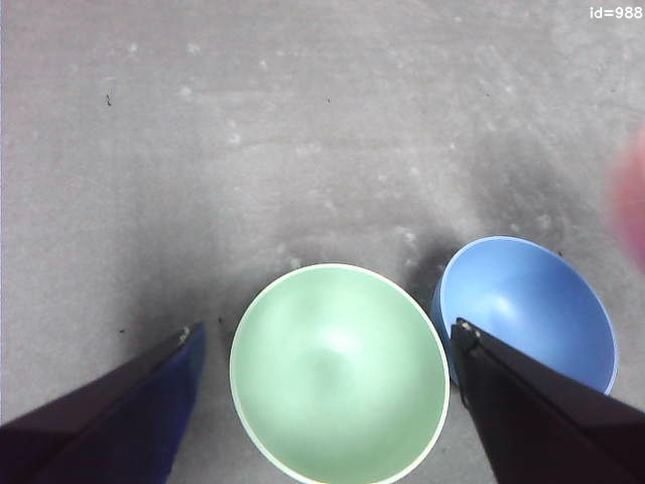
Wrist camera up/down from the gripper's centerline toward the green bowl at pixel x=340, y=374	Down.
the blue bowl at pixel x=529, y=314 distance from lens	16.5 in.
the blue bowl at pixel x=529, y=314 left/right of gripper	Right.
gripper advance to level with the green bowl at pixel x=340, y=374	7.7 in.
